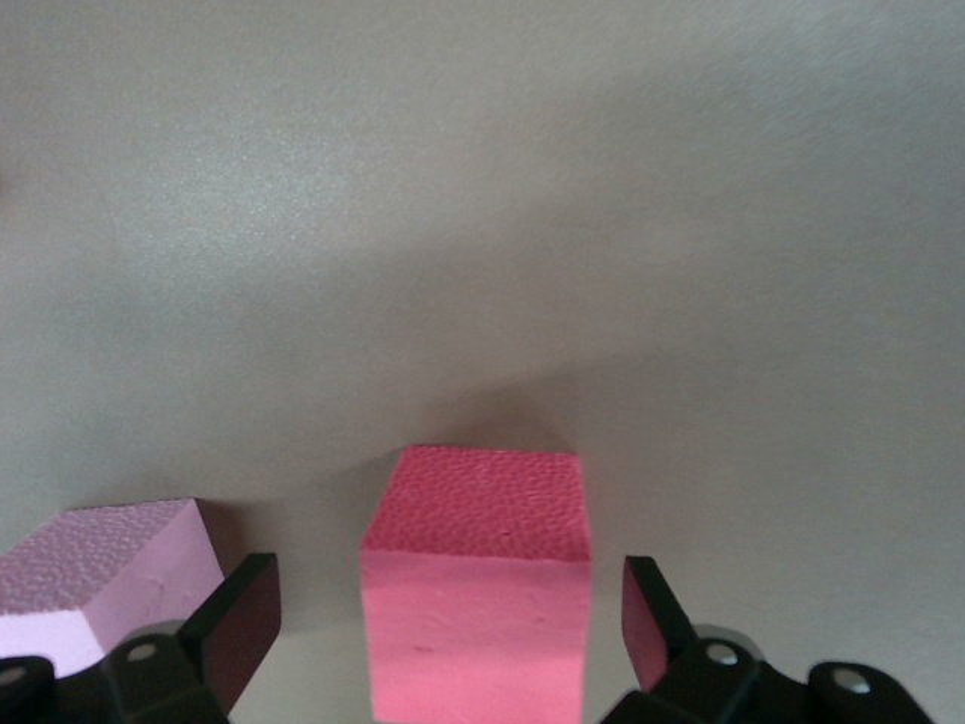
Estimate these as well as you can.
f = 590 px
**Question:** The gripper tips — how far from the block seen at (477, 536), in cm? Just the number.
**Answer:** 2.1

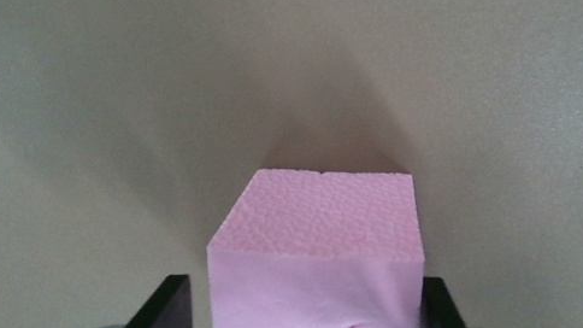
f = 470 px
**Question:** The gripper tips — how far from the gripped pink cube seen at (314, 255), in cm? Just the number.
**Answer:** 5.1

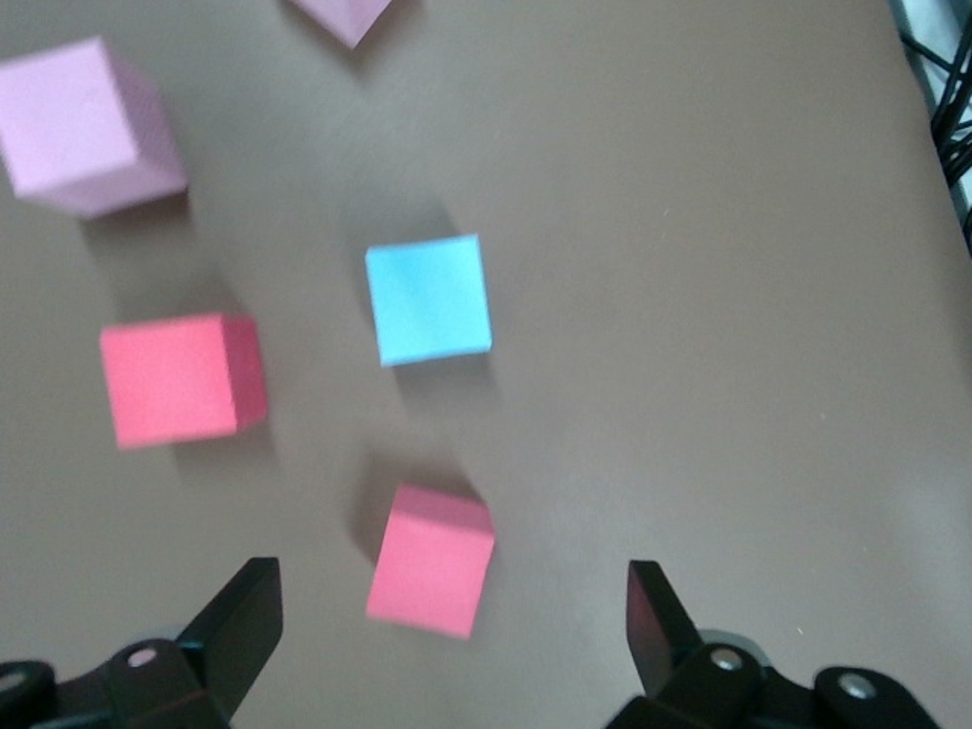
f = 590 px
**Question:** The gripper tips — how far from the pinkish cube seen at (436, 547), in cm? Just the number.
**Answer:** 16.0

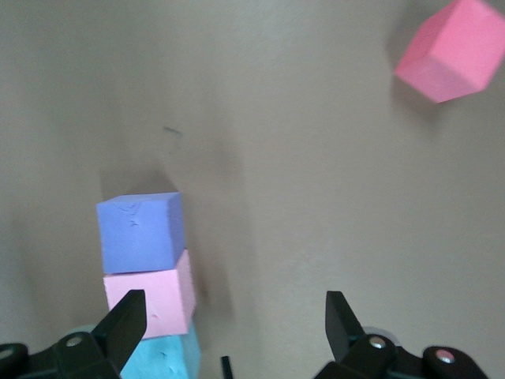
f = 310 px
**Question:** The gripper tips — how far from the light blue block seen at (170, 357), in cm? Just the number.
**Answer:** 13.7

